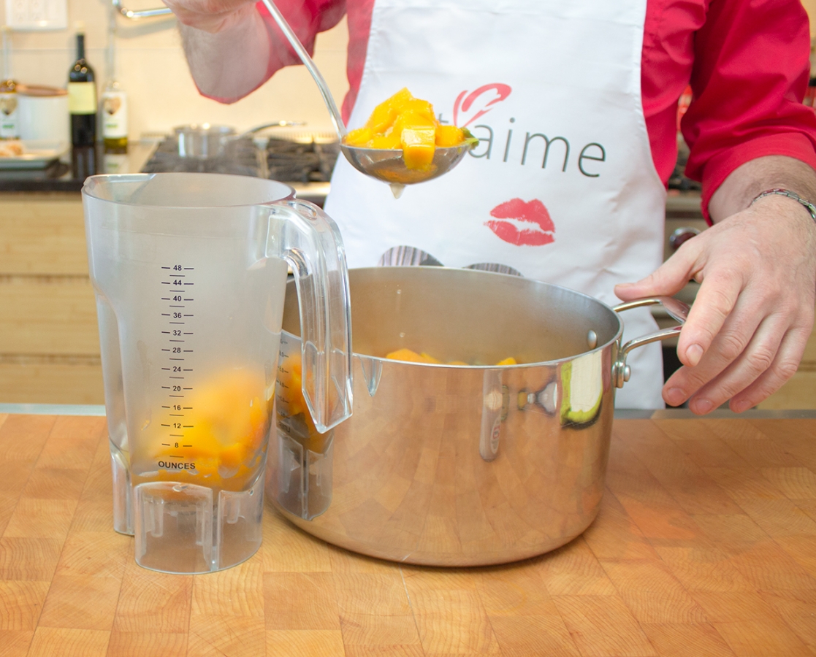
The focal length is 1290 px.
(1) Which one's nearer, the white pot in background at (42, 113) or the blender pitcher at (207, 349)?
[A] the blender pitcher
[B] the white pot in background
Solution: A
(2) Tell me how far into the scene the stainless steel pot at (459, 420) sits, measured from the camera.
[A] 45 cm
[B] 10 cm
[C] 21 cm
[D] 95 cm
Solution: D
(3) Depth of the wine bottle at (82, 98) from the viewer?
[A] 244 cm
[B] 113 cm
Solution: A
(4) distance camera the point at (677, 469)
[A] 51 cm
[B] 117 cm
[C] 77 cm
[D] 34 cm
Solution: B
